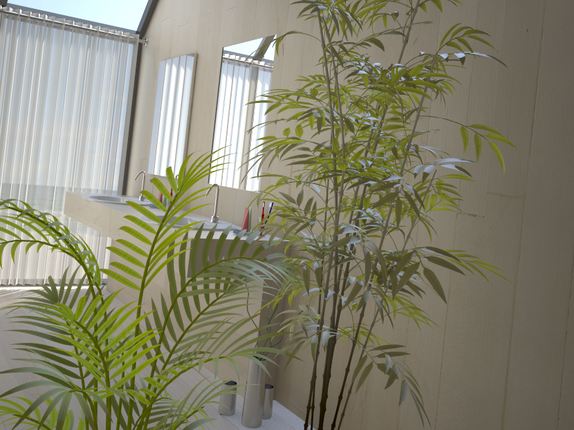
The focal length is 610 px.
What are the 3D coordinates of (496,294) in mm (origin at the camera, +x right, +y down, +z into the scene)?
(672, 252, 1998)

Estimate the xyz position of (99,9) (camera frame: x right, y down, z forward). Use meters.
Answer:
(-4.46, -4.87, 14.14)

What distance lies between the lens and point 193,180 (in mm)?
1311

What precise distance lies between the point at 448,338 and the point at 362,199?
0.67 m

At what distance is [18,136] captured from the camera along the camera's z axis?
4611 mm

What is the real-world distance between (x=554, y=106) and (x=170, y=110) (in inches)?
121

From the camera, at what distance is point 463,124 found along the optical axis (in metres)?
2.13

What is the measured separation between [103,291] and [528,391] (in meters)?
3.77

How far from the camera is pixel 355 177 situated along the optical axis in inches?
66.8

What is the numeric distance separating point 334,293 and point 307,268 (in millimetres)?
123

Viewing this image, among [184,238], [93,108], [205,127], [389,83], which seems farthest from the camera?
[93,108]

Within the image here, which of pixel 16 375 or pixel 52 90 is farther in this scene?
pixel 52 90

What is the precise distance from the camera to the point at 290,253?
3014mm

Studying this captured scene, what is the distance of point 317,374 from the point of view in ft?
9.14

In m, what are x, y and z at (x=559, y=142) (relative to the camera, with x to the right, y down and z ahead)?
(0.81, -0.22, 1.82)

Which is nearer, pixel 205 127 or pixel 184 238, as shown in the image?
pixel 184 238

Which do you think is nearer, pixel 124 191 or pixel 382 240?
pixel 382 240

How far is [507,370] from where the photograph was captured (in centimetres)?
196

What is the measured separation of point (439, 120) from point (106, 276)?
143 inches

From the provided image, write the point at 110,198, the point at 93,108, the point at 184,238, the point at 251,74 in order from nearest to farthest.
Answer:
the point at 184,238 → the point at 251,74 → the point at 110,198 → the point at 93,108

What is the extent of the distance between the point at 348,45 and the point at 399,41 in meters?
0.34

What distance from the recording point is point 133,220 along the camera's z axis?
1.26 m

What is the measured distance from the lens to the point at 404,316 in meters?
2.34
